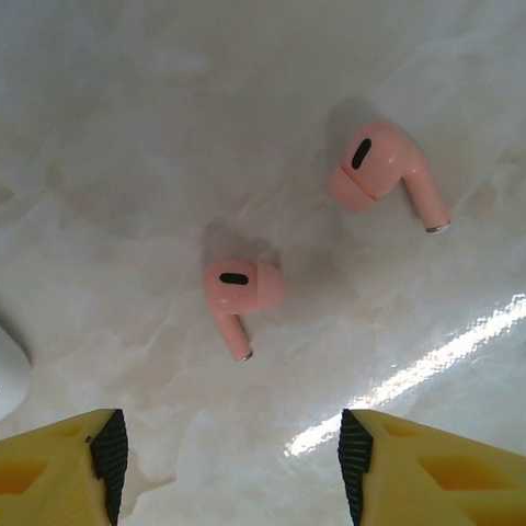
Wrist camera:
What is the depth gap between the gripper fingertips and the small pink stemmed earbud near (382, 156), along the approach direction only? 2.9 centimetres
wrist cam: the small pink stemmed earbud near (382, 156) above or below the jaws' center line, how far up: 5.3 centimetres
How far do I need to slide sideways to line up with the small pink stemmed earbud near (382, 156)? right: 3.3 centimetres
